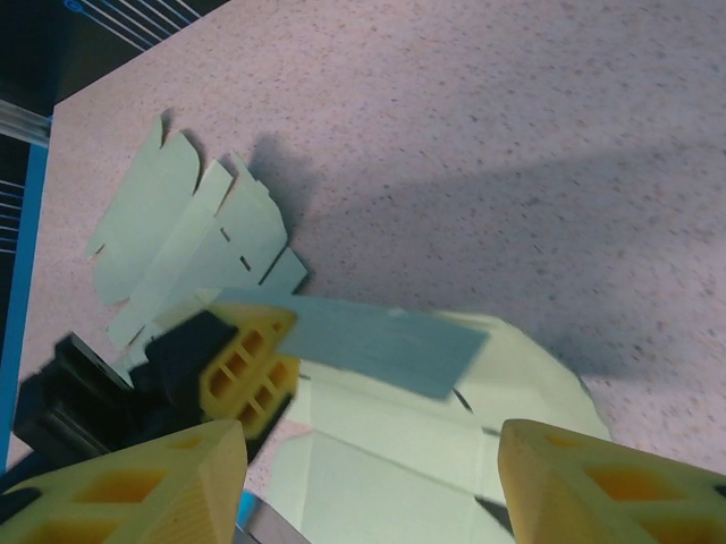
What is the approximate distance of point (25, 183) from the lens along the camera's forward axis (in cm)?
73.3

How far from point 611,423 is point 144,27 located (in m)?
0.617

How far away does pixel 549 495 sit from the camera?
6.9 centimetres

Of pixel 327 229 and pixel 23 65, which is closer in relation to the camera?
pixel 327 229

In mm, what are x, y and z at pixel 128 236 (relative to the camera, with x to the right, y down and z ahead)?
(-275, -47, 514)

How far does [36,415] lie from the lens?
140 mm

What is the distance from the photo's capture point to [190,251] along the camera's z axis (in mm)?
452

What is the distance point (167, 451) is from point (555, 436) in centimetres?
6.9

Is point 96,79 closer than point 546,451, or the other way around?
point 546,451

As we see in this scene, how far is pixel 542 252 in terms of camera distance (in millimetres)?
269

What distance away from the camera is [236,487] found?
0.089m

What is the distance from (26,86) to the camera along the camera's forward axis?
64.8 cm

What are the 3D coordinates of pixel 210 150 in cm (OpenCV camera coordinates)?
(-16.0, -13.1, 45.9)

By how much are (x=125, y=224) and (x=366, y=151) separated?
1.099 feet

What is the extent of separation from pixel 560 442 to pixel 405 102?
30.6 centimetres

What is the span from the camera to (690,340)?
0.223 metres

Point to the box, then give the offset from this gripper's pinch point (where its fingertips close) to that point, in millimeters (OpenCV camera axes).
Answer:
[397, 465], offset (21, 93, 205)

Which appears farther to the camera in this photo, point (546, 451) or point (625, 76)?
point (625, 76)
